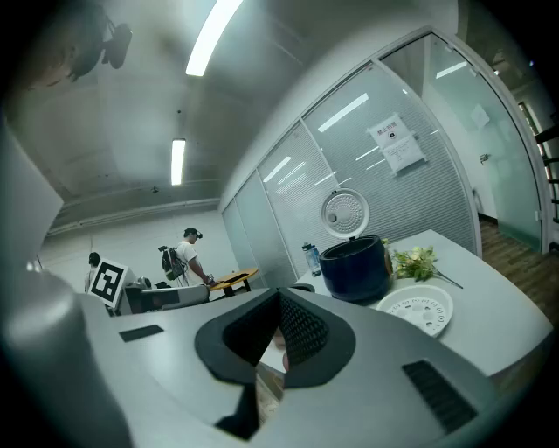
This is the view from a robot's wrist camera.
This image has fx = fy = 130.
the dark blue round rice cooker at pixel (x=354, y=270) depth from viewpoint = 40 centimeters.
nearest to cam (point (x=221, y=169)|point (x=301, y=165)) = Point (x=301, y=165).
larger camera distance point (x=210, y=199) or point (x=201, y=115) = Point (x=210, y=199).
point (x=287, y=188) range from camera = 179 centimeters.
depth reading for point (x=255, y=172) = 223 centimeters.
